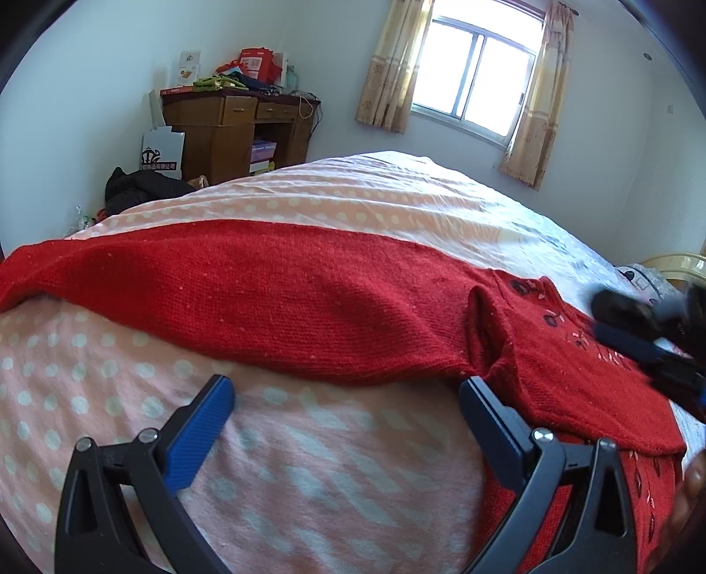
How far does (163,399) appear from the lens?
0.082 metres

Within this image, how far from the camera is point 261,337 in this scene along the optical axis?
11.8cm

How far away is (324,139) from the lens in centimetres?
196.0

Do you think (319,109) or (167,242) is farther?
(319,109)

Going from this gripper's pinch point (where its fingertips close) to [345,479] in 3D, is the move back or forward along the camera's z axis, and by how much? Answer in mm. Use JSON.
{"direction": "back", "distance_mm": 48}

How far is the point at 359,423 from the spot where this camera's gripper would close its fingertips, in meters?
0.033

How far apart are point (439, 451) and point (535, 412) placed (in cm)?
6.0

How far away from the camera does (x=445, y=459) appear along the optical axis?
96 millimetres

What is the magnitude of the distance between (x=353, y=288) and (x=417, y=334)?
0.046 meters

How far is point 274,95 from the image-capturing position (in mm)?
1263

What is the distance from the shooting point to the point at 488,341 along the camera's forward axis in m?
0.147

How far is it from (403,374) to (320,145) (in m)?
2.322

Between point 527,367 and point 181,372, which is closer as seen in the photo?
point 181,372

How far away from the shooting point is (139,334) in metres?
0.099

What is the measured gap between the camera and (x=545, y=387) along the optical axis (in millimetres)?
127

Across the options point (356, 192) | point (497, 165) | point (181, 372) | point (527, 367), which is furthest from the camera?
point (497, 165)

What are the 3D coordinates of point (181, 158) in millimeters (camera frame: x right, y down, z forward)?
(-939, -810, 1175)

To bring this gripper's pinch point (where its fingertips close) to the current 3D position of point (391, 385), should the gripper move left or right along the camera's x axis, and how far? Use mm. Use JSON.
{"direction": "right", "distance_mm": 22}

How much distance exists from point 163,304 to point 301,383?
0.257 ft

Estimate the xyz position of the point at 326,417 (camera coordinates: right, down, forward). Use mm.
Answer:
(-7, 47, 100)

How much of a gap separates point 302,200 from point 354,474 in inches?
8.70

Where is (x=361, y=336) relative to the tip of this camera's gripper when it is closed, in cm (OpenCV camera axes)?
(0.8, -1.7, 0.1)

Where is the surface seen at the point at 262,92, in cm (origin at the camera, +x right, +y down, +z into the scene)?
(-48.1, -120.5, 116.8)

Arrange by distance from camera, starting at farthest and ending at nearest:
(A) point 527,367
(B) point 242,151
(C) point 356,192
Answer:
1. (B) point 242,151
2. (C) point 356,192
3. (A) point 527,367

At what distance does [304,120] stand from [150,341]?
7.108 ft

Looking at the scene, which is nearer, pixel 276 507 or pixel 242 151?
pixel 276 507

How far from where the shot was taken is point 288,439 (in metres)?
0.089
